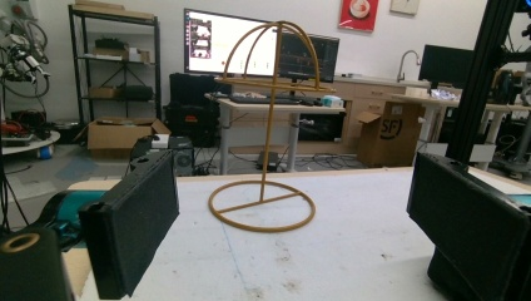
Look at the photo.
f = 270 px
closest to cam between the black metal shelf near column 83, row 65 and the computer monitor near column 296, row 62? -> the computer monitor
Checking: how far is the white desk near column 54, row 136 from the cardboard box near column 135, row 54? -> 105.2 cm
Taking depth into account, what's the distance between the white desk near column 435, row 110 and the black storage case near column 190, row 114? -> 224.2 cm
